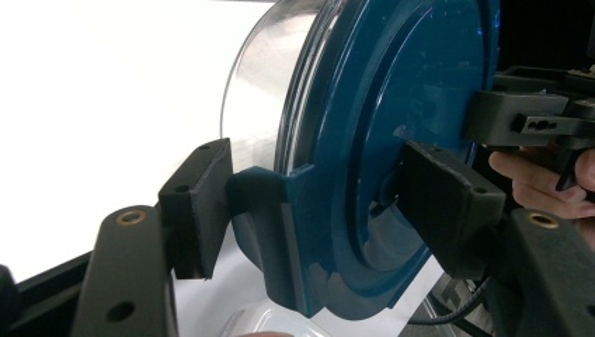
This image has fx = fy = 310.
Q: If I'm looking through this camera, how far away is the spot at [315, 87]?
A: The camera is 0.08m from the spot at [315, 87].
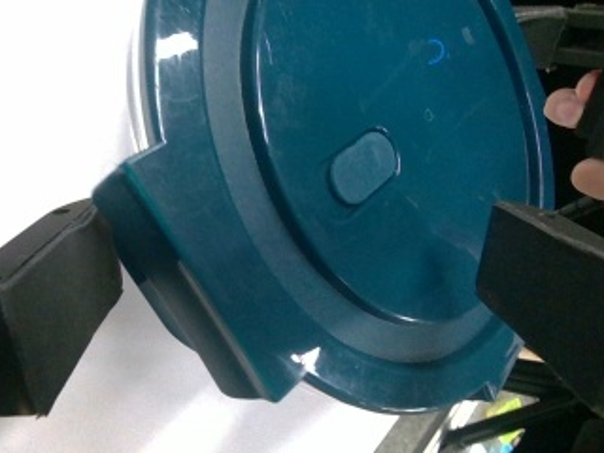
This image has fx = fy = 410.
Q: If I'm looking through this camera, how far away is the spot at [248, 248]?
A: The camera is 0.07m from the spot at [248, 248].
